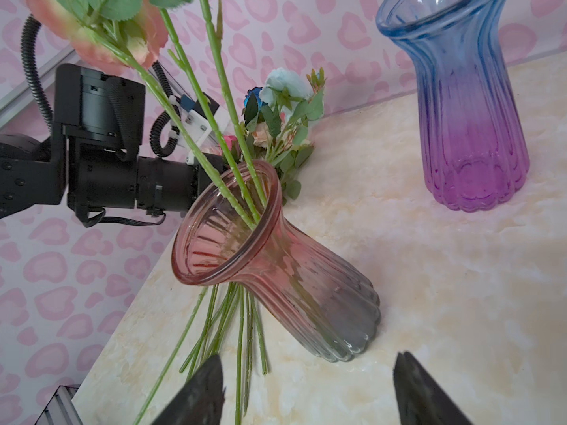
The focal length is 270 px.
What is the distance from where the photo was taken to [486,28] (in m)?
0.176

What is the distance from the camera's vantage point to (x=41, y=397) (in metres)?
0.633

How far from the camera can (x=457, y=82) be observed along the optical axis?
20.3 centimetres

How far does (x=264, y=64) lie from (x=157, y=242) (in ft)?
1.790

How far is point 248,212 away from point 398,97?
1.390 feet

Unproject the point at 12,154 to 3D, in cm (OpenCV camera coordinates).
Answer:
(-22.5, -4.6, 24.4)

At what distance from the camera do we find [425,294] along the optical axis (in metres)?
0.280

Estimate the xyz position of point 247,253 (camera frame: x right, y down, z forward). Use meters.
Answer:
(-0.021, 0.023, 0.163)

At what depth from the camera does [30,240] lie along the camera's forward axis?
2.053ft

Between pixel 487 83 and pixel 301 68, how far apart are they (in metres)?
0.457

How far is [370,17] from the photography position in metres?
0.456

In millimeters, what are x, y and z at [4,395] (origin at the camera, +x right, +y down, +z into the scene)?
(-572, 354, 596)

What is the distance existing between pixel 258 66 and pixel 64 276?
0.644 meters

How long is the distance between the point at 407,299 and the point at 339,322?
0.318 ft

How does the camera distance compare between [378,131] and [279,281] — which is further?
[378,131]

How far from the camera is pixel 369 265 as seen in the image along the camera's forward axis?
0.342m

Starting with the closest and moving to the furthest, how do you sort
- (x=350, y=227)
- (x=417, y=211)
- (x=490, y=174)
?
(x=490, y=174)
(x=417, y=211)
(x=350, y=227)

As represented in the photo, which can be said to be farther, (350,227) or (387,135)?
(387,135)

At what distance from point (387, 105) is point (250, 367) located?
0.487 m

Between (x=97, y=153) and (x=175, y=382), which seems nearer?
(x=97, y=153)

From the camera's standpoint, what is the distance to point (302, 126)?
0.527 meters

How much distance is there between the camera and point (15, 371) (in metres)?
0.607

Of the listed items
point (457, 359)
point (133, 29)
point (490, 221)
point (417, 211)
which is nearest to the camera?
point (133, 29)
